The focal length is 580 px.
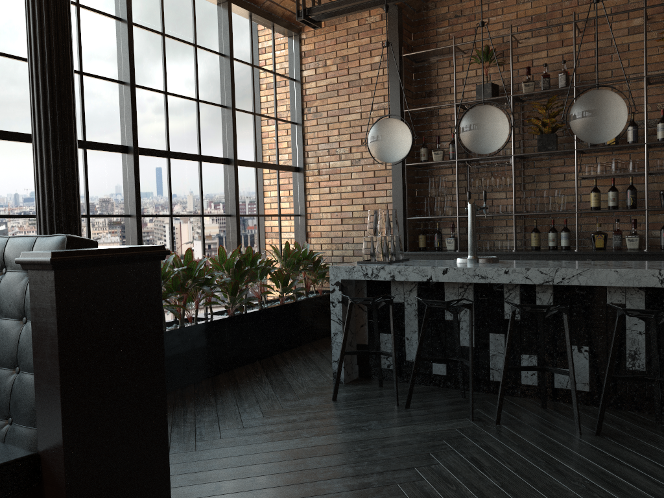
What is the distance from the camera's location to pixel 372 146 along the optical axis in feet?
14.3

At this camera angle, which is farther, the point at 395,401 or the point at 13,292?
the point at 395,401

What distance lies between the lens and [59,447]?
1.82m

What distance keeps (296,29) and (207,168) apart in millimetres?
2234

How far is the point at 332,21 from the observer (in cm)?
646

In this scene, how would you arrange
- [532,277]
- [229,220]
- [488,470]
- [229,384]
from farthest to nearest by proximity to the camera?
[229,220], [229,384], [532,277], [488,470]

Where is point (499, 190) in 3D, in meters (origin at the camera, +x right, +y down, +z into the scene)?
(1.75, -0.61, 6.00)

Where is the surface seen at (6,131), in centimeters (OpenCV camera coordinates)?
(-217, -78, 383)

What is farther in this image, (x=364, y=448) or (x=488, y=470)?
(x=364, y=448)

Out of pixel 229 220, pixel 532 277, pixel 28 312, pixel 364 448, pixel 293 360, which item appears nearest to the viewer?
pixel 28 312

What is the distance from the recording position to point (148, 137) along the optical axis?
4.87 metres

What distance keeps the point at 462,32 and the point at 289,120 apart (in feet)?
6.93

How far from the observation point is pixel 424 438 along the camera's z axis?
321 cm

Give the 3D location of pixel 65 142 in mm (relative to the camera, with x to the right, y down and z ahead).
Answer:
(-1277, -512, 2758)

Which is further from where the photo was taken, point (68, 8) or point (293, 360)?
point (293, 360)

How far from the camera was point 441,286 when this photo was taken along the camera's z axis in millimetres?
4124

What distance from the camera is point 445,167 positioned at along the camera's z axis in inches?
247

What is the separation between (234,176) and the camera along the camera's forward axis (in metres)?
5.69

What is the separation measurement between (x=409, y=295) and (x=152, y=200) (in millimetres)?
2329

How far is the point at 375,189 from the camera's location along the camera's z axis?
6288mm

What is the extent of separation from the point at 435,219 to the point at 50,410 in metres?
5.05

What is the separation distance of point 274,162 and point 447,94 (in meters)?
2.03

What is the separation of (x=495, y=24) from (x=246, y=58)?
2595 millimetres
